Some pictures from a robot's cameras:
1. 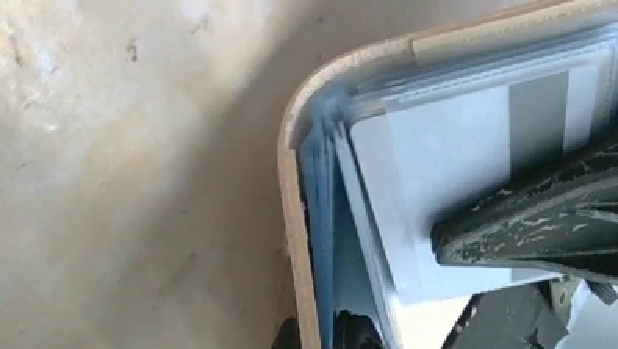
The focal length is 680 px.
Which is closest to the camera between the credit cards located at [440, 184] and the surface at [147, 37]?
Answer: surface at [147, 37]
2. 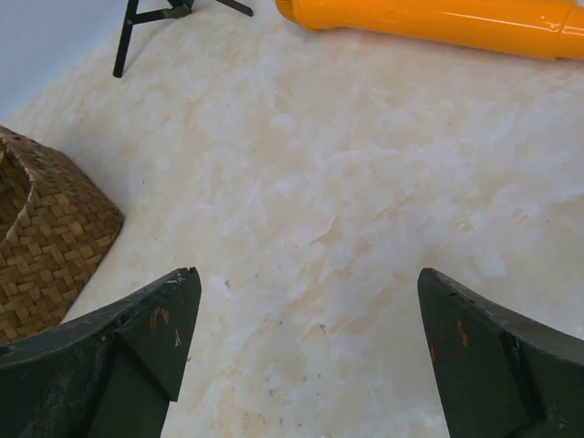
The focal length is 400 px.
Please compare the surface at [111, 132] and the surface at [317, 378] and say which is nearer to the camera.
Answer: surface at [317, 378]
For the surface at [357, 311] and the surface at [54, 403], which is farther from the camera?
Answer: surface at [357, 311]
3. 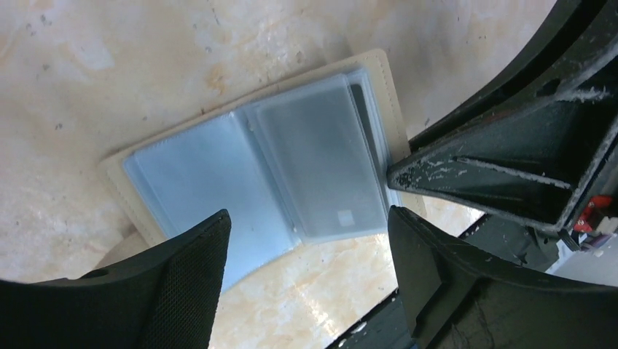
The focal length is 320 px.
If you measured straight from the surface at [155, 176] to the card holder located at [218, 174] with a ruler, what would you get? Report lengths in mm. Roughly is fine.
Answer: 31
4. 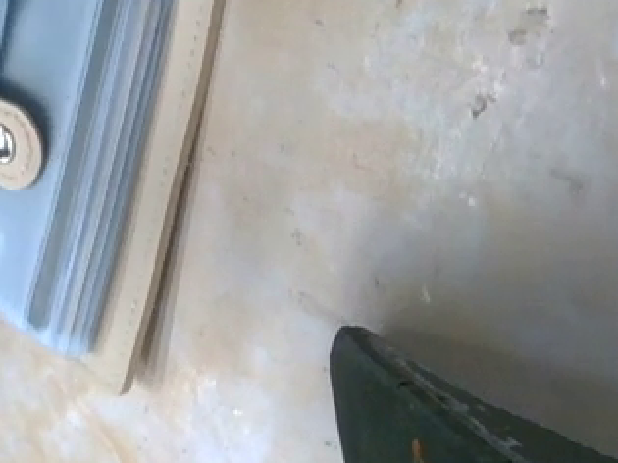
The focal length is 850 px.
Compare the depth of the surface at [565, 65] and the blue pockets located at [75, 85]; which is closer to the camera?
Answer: surface at [565, 65]
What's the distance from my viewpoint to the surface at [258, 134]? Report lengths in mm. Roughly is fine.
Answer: 168
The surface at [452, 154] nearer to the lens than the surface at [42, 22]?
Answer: yes
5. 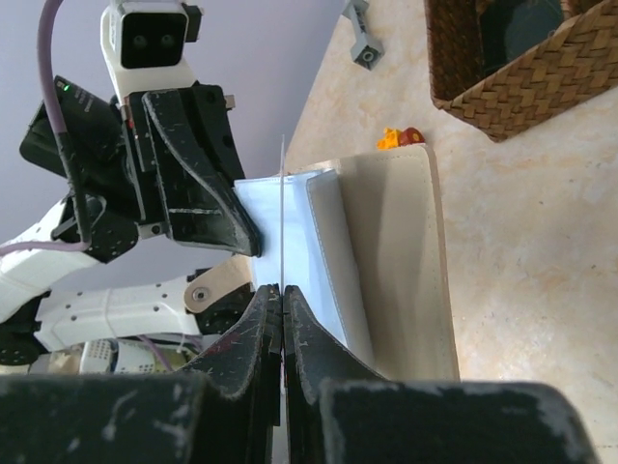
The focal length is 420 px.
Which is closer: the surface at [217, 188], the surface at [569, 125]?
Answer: surface at [217, 188]
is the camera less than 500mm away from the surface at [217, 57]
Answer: no
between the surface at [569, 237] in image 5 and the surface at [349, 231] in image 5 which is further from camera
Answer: surface at [569, 237] in image 5
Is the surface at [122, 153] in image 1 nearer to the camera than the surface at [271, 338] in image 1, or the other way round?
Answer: surface at [122, 153] in image 1
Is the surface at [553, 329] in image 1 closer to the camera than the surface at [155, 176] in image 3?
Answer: no
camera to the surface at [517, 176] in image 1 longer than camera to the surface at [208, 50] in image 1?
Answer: yes
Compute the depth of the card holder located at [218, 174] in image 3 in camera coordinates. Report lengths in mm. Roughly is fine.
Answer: 172
